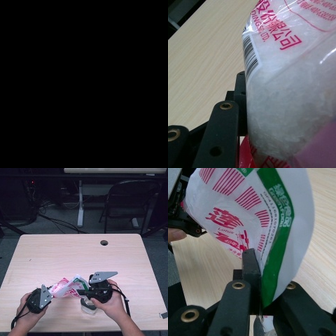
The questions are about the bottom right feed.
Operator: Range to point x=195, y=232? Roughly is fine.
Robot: 0.20 meters
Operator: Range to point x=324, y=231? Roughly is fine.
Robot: 0.32 meters
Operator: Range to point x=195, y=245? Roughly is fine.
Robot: 0.35 meters
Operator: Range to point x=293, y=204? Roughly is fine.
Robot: 0.06 meters
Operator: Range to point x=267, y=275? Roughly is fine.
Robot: 0.08 meters
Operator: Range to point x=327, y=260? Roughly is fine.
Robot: 0.28 meters
